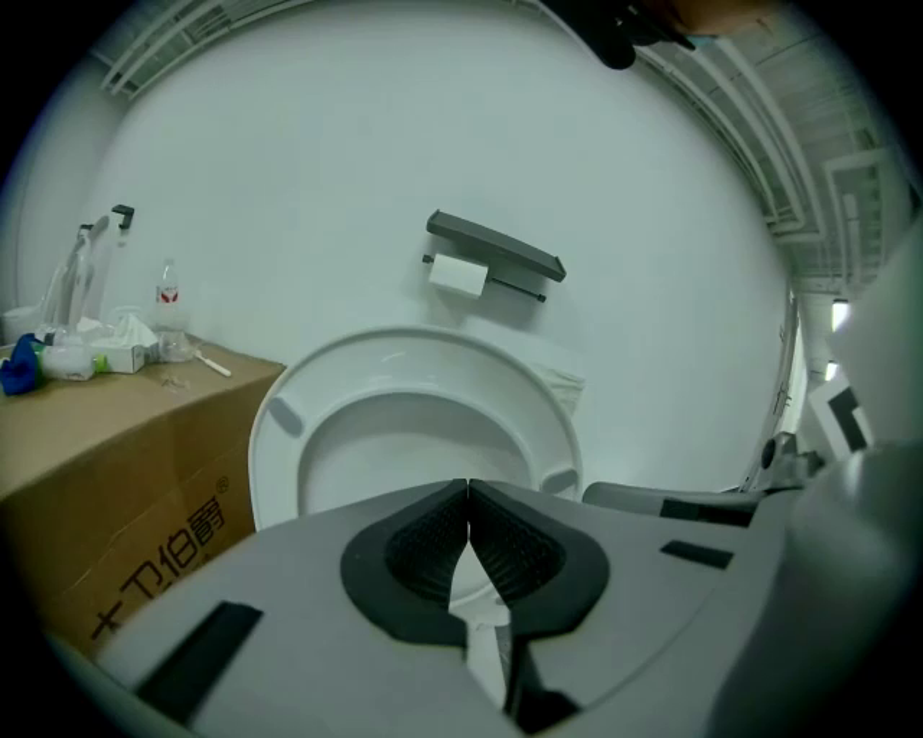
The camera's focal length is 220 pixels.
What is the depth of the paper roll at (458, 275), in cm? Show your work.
Actual size: about 10.0 cm
Opposite edges: (432, 268), (483, 282)
Size in the image = sqrt((483 - 432)^2 + (282 - 268)^2) = 53 px
Depth = focal length * actual size / size in the image = 220 * 10.0 / 53 = 41.5 cm
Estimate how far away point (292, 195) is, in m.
0.36
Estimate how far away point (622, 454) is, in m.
0.61
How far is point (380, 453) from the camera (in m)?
0.20
